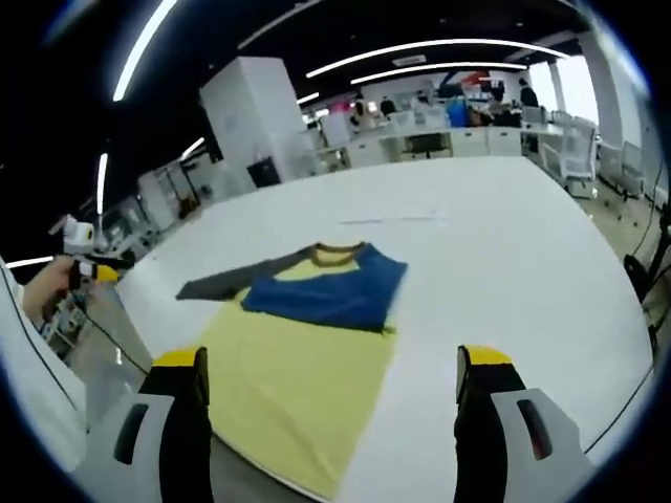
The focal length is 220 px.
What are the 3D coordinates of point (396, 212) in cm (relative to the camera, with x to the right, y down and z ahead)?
(17.8, -11.1, 58.5)

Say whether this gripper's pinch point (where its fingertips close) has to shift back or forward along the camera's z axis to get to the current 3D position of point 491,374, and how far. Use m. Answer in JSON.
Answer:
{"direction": "back", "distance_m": 0.059}

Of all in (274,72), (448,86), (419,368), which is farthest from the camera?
(448,86)

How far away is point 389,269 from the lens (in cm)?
39.2

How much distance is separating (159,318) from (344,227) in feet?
2.042

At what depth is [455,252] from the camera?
379 mm

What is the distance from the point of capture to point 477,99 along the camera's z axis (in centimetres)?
476.0

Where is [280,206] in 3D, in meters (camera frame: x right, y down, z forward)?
(-0.228, -0.204, 0.965)

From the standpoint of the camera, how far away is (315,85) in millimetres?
5817

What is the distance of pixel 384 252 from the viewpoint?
45.3 centimetres

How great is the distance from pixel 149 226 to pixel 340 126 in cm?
619.6

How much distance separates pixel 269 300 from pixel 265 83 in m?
3.384

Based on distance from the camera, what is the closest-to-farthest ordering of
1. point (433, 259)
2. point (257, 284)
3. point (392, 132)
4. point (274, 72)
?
point (433, 259), point (257, 284), point (392, 132), point (274, 72)

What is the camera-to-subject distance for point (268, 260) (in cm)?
57.7

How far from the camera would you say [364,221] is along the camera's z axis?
23.47 inches

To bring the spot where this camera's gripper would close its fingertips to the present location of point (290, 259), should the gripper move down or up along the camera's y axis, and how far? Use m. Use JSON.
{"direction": "up", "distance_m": 0.039}

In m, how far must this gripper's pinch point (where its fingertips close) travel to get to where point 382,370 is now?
0.157

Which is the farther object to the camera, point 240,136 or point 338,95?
point 338,95

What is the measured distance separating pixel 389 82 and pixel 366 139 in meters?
6.394

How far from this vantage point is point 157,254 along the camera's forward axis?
1.178 metres

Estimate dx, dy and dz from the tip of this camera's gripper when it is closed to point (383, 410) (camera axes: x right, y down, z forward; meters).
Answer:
(0.047, 0.123, 0.073)

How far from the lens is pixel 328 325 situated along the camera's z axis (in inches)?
13.24

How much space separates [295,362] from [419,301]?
208 millimetres

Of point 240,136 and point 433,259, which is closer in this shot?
point 433,259

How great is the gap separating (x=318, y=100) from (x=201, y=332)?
8.157 m

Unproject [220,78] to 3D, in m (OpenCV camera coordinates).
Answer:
(-1.647, -2.597, 2.231)

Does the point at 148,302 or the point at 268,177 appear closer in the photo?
the point at 148,302
